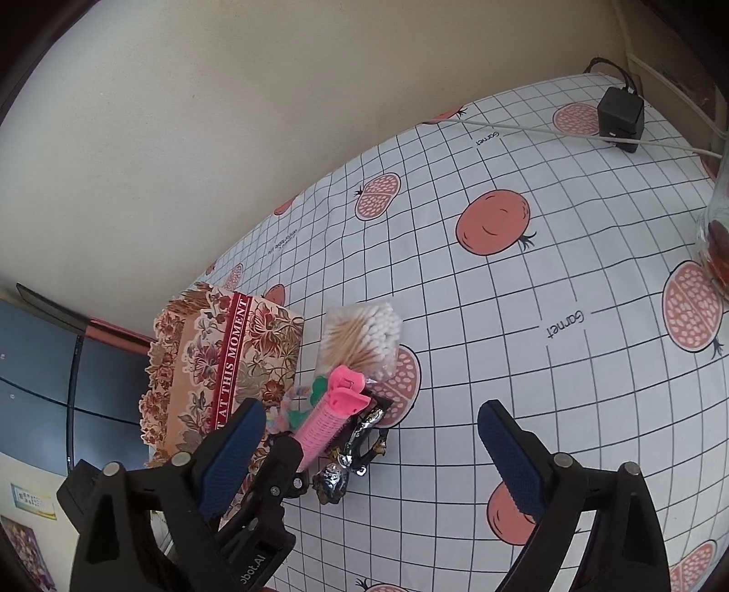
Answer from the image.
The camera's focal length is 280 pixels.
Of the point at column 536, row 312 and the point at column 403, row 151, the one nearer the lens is the point at column 536, row 312.
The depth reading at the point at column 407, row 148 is 30 cm.
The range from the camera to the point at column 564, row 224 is 17 cm.
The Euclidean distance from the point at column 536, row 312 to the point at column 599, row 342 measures 5 cm.
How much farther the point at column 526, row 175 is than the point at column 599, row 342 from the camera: 6 cm.
